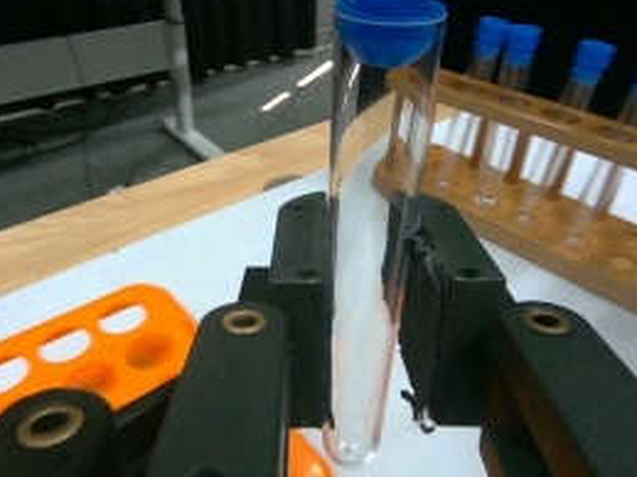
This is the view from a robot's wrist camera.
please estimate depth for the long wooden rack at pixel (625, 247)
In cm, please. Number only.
31.7
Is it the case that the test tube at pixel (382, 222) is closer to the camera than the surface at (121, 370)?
Yes
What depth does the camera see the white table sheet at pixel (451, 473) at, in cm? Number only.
21.4
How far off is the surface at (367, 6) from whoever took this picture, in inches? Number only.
2.3
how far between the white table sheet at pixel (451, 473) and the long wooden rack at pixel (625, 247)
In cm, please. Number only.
18.7
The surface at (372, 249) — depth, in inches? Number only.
2.9
